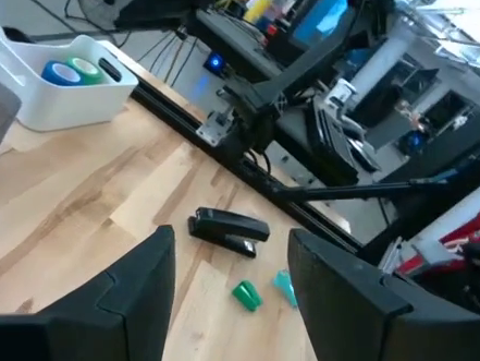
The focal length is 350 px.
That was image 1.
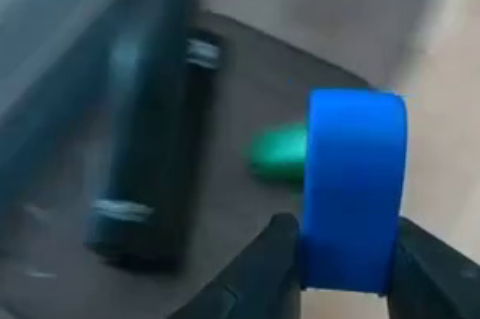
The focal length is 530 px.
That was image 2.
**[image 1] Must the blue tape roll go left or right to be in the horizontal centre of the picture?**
Right.

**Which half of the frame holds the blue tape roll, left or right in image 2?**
Right.

